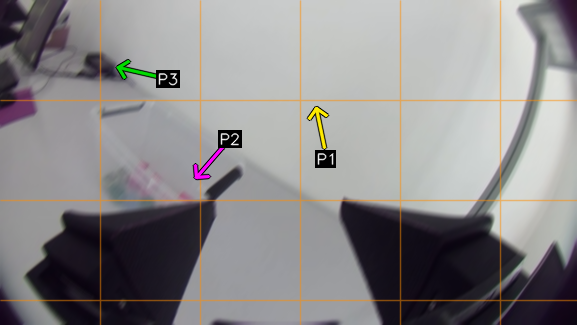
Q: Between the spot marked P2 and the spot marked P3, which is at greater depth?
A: spot marked P3
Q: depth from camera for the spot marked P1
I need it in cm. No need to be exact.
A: 66
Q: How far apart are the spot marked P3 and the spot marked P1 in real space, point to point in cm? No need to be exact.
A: 107
